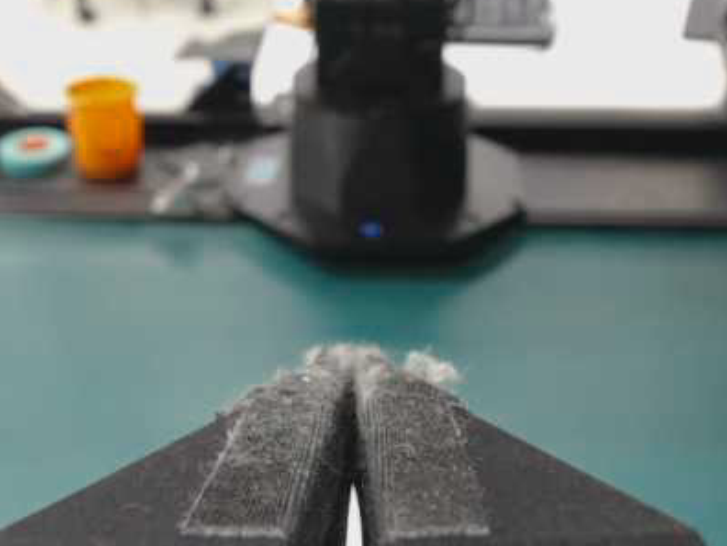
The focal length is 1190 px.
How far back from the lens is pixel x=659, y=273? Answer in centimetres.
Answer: about 78.1 cm
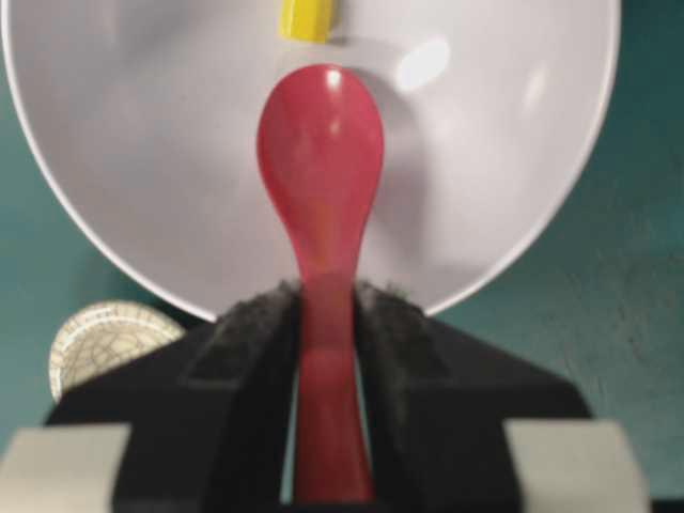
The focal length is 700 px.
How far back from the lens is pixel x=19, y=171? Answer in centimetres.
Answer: about 25.5 cm
